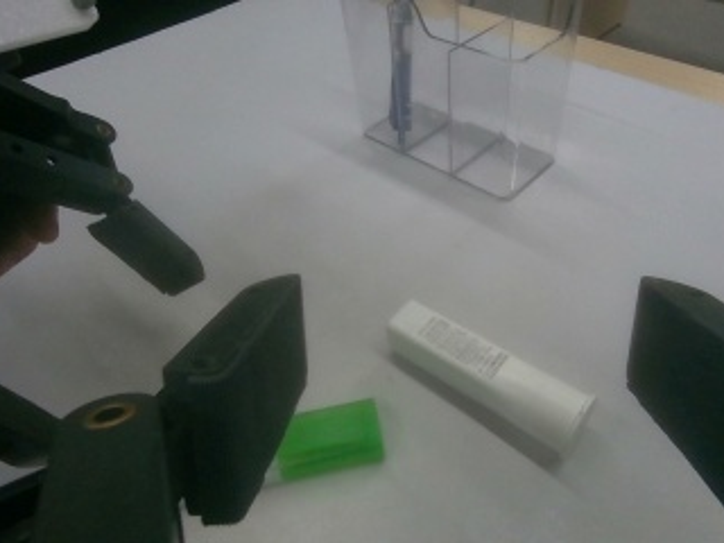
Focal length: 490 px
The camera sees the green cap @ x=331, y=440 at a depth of 18 centimeters.
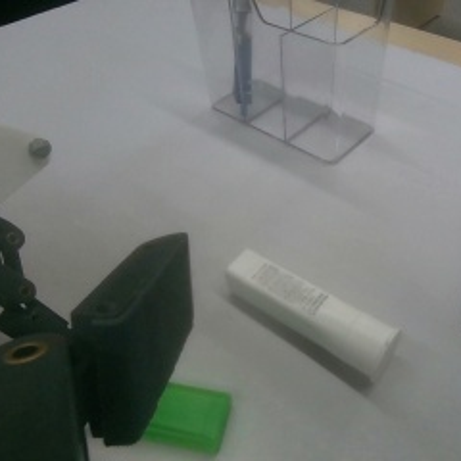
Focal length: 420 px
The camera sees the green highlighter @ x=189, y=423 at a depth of 17 centimeters.
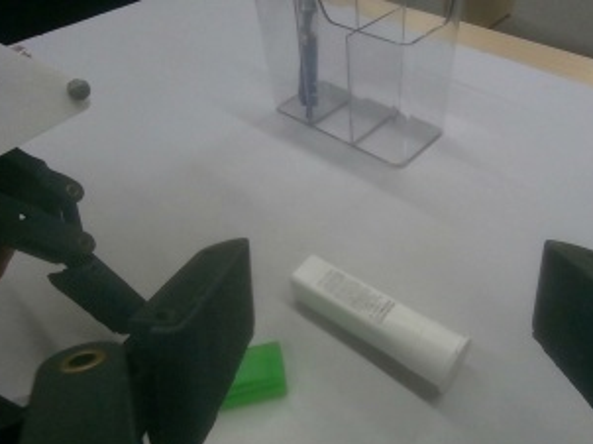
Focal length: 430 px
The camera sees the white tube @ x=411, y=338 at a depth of 18 centimeters.
